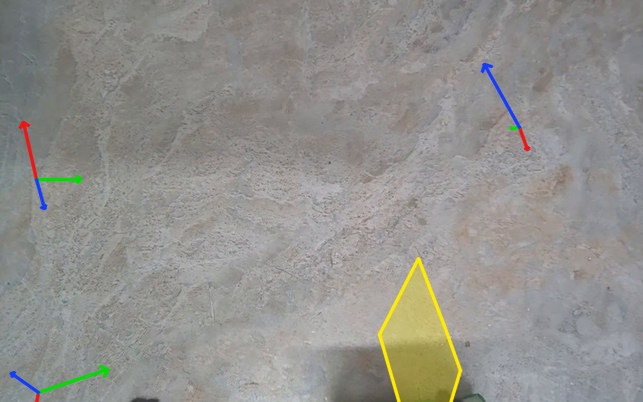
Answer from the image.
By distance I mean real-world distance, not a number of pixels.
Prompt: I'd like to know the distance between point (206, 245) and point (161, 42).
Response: 12.9 cm

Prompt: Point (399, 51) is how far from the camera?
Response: 25.6 cm

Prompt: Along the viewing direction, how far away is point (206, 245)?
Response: 24.5 cm

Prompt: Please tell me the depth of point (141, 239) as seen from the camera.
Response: 24.2 cm

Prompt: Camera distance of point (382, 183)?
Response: 25.4 cm

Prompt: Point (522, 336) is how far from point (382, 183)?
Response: 13.1 cm

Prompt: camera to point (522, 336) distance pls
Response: 25.7 cm

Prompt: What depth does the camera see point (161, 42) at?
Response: 24.5 cm

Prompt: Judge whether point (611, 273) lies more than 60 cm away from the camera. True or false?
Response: false

